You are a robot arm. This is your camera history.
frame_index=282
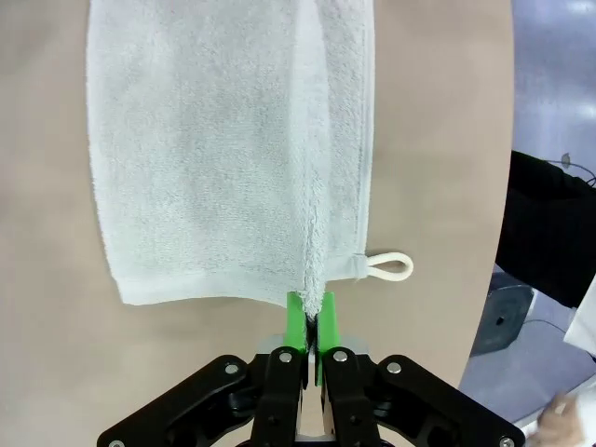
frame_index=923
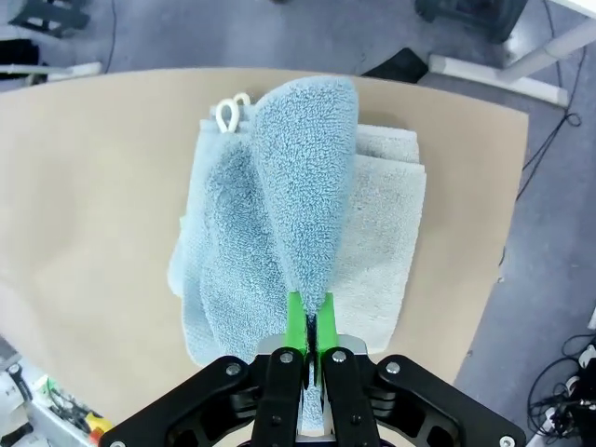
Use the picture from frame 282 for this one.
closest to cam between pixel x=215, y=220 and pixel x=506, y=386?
pixel x=215, y=220

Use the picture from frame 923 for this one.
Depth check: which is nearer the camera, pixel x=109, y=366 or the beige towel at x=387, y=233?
the beige towel at x=387, y=233

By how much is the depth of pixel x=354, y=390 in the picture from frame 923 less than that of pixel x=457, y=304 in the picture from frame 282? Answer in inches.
6.9 inches

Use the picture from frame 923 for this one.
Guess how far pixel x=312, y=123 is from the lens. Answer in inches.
approximately 5.5 inches

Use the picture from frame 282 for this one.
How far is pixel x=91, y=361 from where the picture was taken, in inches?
approximately 8.7 inches

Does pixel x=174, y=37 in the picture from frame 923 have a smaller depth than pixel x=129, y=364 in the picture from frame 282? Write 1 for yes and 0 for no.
0

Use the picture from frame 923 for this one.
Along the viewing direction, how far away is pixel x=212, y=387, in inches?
approximately 3.5 inches

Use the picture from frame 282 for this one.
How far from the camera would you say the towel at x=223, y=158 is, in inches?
approximately 7.4 inches

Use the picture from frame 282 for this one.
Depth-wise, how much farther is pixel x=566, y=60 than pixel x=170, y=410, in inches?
approximately 40.8 inches

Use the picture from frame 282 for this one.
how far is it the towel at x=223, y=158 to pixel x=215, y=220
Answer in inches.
approximately 1.5 inches

